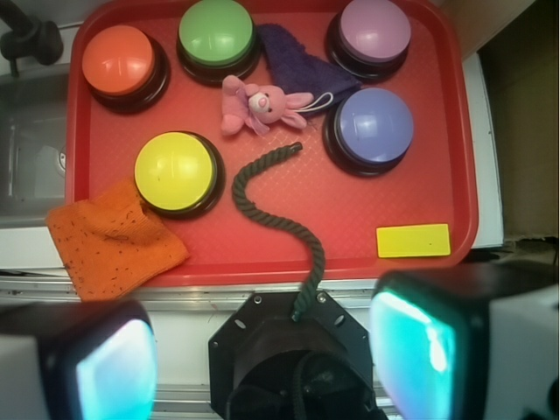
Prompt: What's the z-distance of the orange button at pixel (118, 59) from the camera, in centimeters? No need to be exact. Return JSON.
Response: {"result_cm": 27}

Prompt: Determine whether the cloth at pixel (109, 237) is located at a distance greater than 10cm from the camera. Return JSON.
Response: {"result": true}

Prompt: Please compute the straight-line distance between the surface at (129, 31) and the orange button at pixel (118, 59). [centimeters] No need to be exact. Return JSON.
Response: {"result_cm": 3}

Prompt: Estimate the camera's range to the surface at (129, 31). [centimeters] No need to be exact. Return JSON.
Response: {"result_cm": 27}

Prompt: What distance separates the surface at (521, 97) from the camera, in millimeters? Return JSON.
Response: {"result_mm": 281}

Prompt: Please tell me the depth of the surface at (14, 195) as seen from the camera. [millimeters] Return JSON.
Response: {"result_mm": 295}

